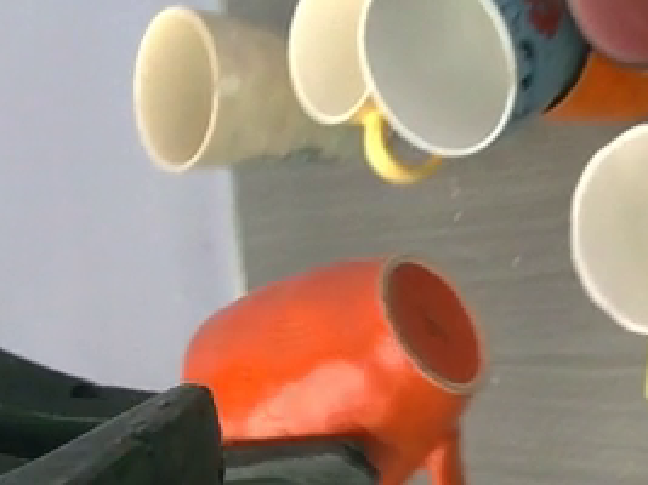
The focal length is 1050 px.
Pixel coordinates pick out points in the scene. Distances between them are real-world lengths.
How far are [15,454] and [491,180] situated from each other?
0.40 meters

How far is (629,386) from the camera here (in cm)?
53.9

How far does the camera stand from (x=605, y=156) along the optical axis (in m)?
0.41

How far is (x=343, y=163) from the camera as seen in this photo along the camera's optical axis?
28.88 inches

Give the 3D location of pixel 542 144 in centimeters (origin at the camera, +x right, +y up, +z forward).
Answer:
(12.4, 5.6, 58.5)

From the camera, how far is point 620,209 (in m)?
0.41

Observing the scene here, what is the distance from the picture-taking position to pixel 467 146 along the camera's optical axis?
446 millimetres

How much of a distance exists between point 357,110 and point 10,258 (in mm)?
374

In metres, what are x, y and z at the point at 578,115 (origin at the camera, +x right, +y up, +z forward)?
(0.120, 0.060, 0.485)

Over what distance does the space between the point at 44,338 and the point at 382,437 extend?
0.64 meters

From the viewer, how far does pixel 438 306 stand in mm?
253

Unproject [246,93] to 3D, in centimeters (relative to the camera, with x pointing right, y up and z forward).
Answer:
(-3.9, 8.1, 60.2)

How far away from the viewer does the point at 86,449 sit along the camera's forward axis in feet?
0.41

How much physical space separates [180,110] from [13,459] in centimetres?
40.8

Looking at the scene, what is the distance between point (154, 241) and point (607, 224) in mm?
539

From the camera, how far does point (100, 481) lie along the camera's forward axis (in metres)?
0.12

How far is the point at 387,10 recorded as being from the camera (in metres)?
0.46

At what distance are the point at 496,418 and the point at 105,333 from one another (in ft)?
1.19
